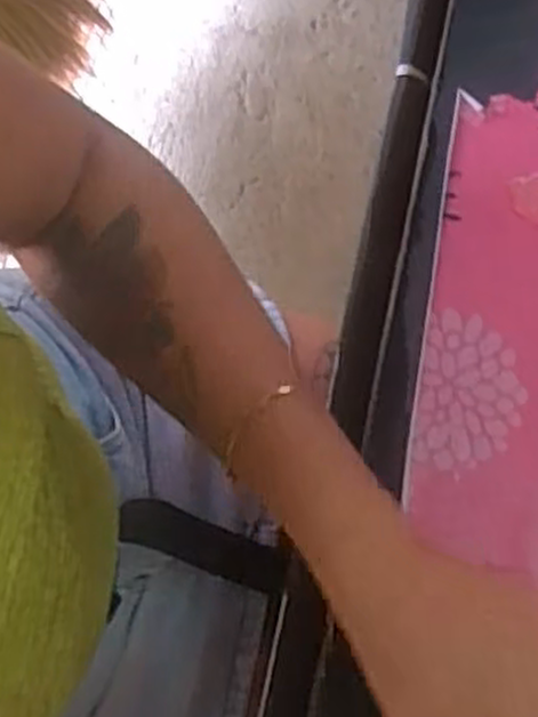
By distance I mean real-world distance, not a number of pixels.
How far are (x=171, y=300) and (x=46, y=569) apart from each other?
10.7cm

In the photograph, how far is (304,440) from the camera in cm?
33.4

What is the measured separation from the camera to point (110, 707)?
531 mm

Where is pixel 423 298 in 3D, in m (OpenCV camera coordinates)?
(0.071, -0.029, 0.409)

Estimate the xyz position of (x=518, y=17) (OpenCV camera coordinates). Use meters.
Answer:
(0.129, -0.175, 0.424)

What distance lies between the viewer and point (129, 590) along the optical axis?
48.9 cm

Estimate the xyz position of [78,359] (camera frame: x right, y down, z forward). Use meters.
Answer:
(-0.105, -0.003, 0.499)

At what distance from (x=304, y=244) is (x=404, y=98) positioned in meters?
0.981

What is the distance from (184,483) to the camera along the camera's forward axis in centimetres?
54.0

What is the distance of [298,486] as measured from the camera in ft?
1.078

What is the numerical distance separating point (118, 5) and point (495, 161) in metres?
1.204

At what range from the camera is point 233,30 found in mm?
1421

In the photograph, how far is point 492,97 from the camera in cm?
41.5

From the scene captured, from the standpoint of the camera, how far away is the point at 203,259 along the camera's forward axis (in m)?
0.373

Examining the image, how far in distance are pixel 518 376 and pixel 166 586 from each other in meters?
0.239

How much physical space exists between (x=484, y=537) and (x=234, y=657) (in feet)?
0.696

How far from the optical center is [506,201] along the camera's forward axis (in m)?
0.412
